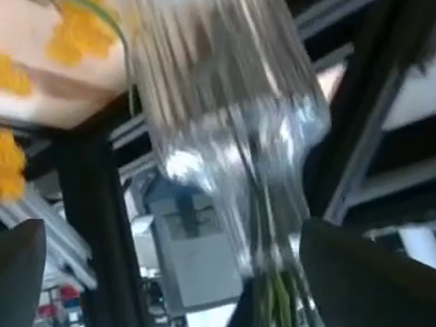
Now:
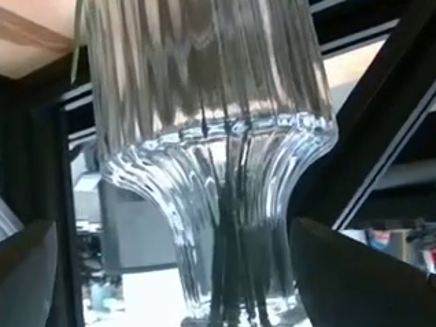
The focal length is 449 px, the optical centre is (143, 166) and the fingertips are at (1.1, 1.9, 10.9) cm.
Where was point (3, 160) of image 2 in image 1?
[68, 198]
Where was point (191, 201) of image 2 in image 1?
[226, 176]
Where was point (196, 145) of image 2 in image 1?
[224, 129]
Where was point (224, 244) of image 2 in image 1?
[256, 204]
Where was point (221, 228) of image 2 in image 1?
[252, 193]
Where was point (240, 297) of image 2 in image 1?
[273, 245]
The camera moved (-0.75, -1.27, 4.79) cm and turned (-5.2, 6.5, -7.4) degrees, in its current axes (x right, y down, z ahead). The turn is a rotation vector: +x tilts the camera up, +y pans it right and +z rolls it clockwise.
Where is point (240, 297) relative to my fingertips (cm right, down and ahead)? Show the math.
In image 1: (273, 245)
Lens distortion: small
Without the rotation = (273, 245) rotated by (5.2, -6.5, 7.4) degrees = (210, 214)
Disparity in y = 214 − 297 = -83 px
Pixels from centre = 214 − 166 = 48 px
Depth = (focal length × move down − pixels from centre × move ahead) ÷ disparity = (449 × (-1.27) − 48 × 4.79) ÷ (-83) = (-570.23 − 229.92) ÷ (-83) = -800.15 ÷ (-83) = 9.6 cm
Right of the camera = (x − centre x) × depth ÷ focal length = (240 − 143) × 9.6 ÷ 449 = 2.1 cm
Down from the camera = (y − centre y) × depth ÷ focal length = (297 − 166) × 9.6 ÷ 449 = 2.8 cm
From the fingertips = (right, down, depth) − fingertips = (2.1, 2.8, 9.6) − (1.1, 1.9, 10.9) = (1.0, 0.9, -1.3) cm
If I closed now, would that point be between the fingertips? yes
